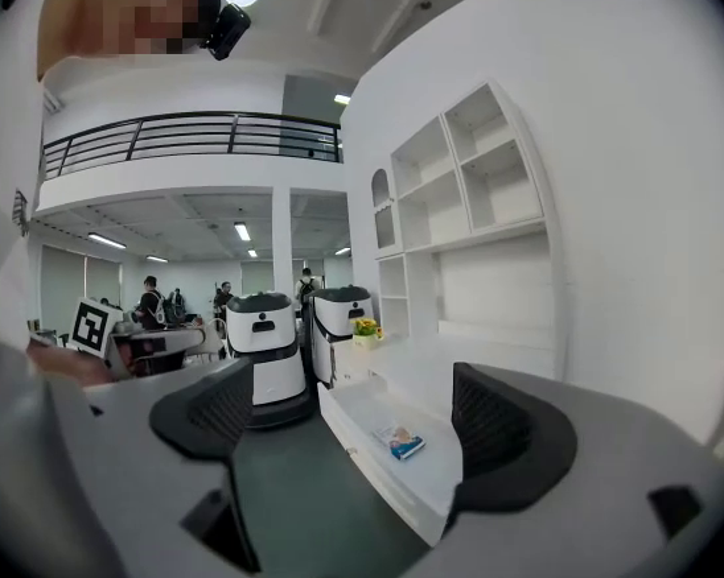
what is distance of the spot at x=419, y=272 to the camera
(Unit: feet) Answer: 3.8 feet.
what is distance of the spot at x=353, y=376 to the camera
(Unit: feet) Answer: 3.2 feet.
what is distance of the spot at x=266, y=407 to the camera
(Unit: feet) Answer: 4.4 feet.
